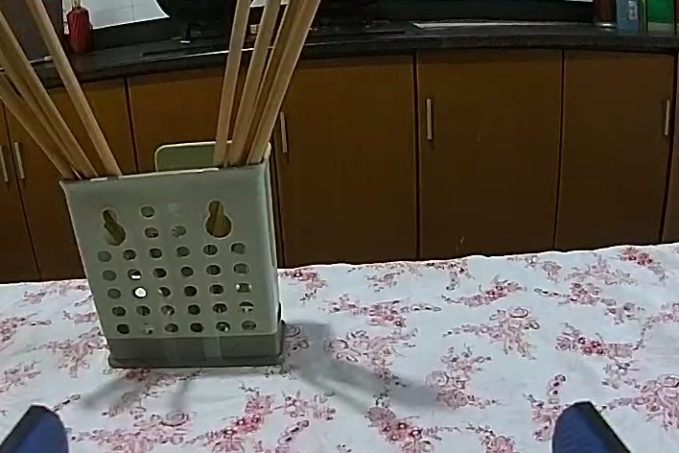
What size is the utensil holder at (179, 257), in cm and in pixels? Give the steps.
Real size ≈ 15.6 cm
Edge pixels: (162, 147), (183, 366)
Size in pixels = √((183 - 162)² + (366 - 147)²) = 220 px
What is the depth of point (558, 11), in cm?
189.6
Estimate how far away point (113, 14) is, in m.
1.92
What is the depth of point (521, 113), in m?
1.50
